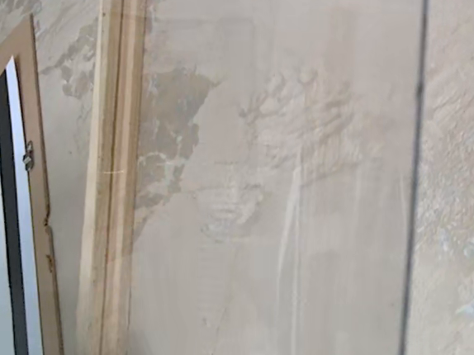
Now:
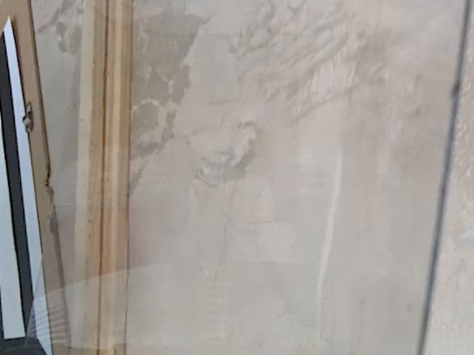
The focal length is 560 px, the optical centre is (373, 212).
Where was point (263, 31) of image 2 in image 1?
[273, 100]
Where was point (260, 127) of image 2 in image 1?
[267, 190]
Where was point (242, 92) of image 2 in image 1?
[250, 155]
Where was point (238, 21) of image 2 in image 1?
[248, 88]
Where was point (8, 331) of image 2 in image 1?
out of view
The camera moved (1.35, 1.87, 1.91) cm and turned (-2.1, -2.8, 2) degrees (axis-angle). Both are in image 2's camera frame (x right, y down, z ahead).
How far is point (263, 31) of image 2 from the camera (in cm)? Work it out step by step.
Same point in image 1: (273, 100)
Lens distortion: small, but non-square pixels can throw off triangulation
Depth ≈ 26.8 cm
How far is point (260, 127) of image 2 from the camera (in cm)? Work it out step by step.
Same point in image 1: (267, 190)
Lens distortion: small, but non-square pixels can throw off triangulation
Depth ≈ 26.4 cm
